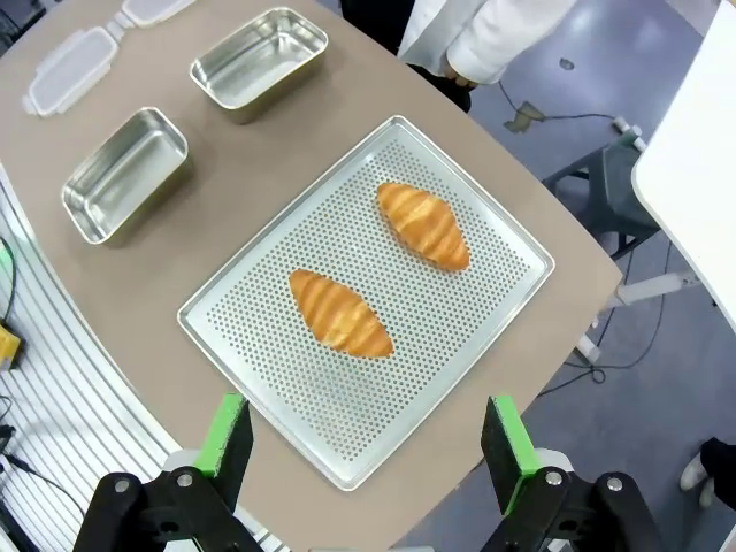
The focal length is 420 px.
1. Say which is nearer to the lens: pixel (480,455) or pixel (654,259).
pixel (480,455)
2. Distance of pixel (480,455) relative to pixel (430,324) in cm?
18.4cm
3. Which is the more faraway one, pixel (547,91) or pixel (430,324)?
pixel (547,91)
